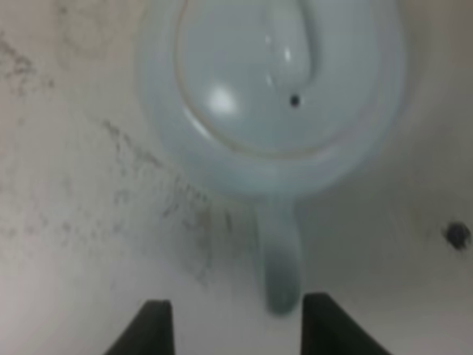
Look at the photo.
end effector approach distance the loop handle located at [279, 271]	6.5 cm
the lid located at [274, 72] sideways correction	Right: 1.8 cm
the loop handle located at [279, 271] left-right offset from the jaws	Right: 2.1 cm
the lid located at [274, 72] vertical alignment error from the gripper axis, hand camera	Up: 4.7 cm
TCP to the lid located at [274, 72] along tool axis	8.7 cm
